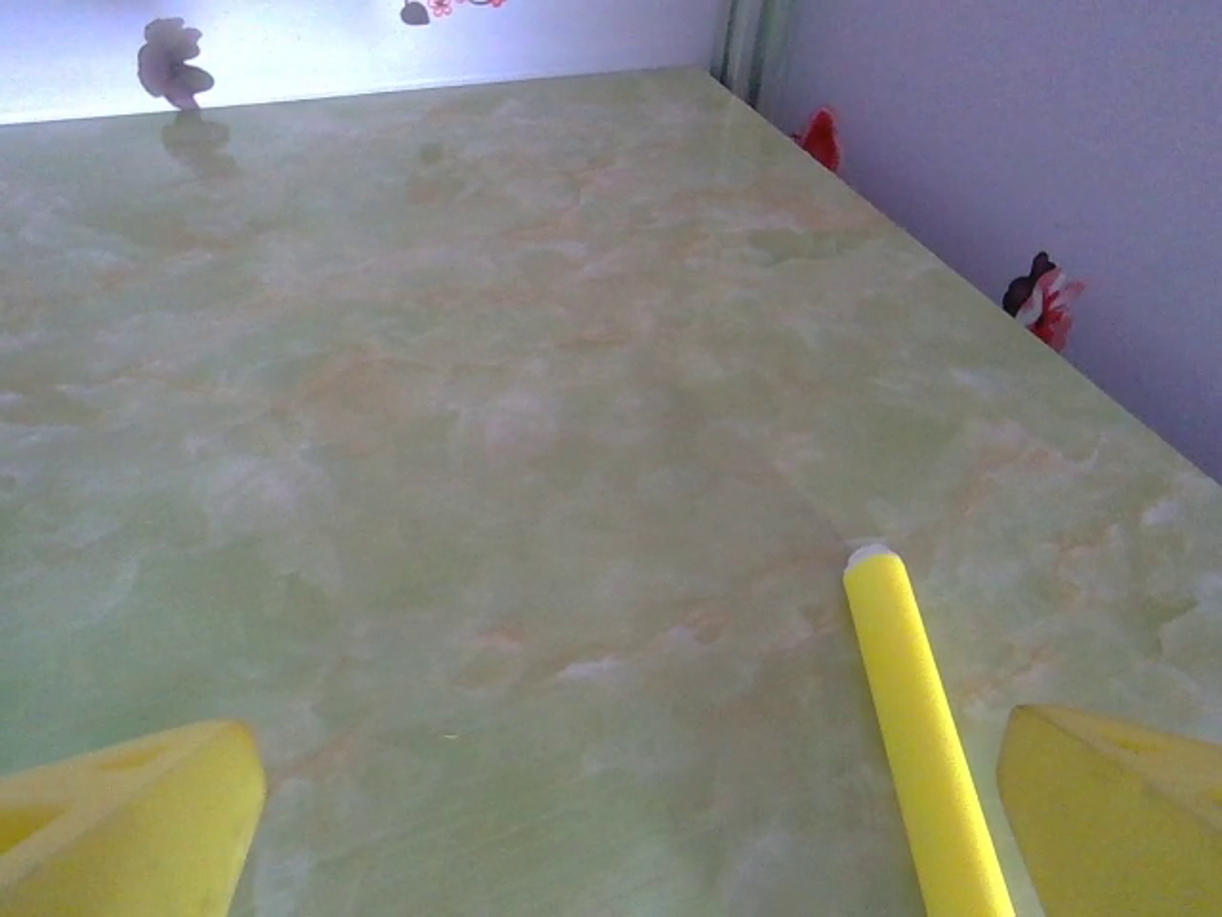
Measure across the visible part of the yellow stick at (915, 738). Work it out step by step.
Actual size ~ 1.5 cm
Endpoints: (886, 748), (955, 726)
Size in pixels = sqrt((955 - 886)**2 + (748 - 726)**2) = 72 px
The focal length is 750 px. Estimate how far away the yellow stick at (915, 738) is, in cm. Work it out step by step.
Depth = focal length * actual size / size in pixels = 750 * 1.5 / 72 = 15.6 cm
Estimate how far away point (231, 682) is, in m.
0.17
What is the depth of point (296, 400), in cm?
23.3
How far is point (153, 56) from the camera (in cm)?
35.9
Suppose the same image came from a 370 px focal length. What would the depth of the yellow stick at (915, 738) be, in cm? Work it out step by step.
Depth = focal length * actual size / size in pixels = 370 * 1.5 / 72 = 7.7 cm
